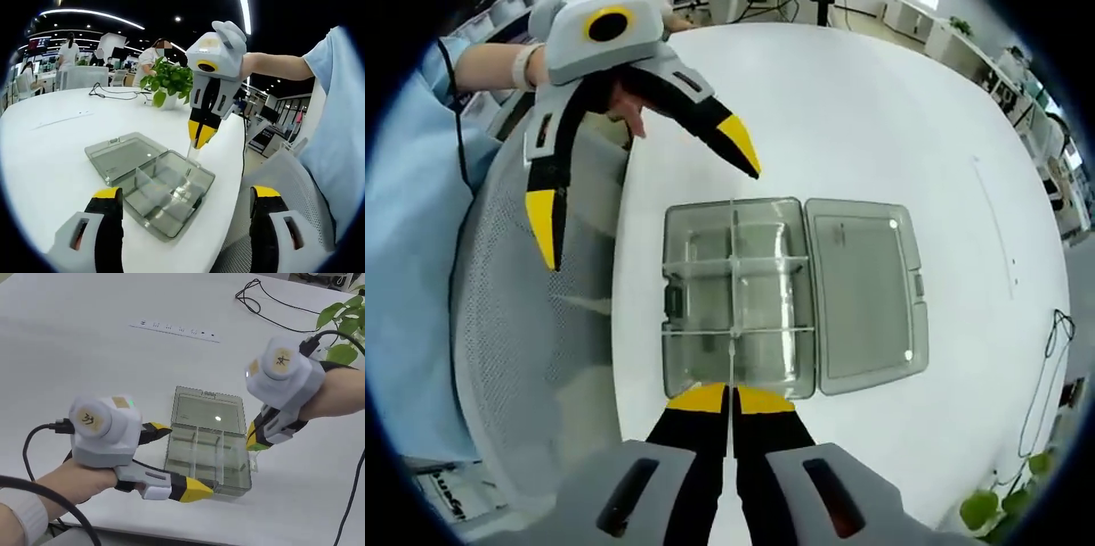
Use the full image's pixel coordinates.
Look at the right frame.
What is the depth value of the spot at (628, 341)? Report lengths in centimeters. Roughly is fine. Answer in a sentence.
Relative to the camera, the spot at (628, 341) sits at a depth of 23 cm.

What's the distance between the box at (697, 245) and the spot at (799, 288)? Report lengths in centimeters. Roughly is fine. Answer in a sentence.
The actual distance between the box at (697, 245) and the spot at (799, 288) is close to 11 cm.

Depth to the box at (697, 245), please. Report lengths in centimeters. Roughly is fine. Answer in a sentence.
From the lens, the box at (697, 245) is about 24 cm away.

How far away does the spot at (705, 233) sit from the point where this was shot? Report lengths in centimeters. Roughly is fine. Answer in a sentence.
The distance between the lens and the spot at (705, 233) is 24 cm.

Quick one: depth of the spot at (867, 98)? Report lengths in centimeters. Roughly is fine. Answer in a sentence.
The spot at (867, 98) appears at a camera distance of 26 cm.

